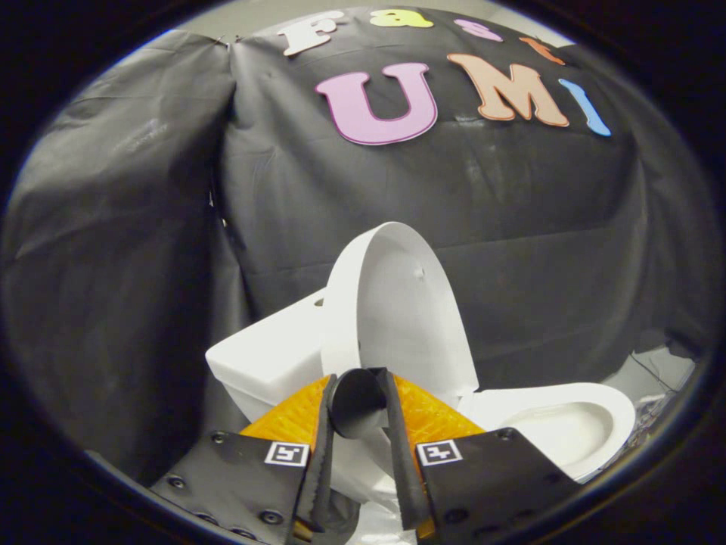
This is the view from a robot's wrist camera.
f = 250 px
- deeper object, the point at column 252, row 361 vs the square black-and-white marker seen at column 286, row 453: the point at column 252, row 361
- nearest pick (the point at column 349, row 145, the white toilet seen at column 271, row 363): the white toilet seen at column 271, row 363
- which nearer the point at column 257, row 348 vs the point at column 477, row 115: the point at column 257, row 348
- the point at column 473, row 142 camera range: 19 inches
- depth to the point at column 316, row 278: 24 inches
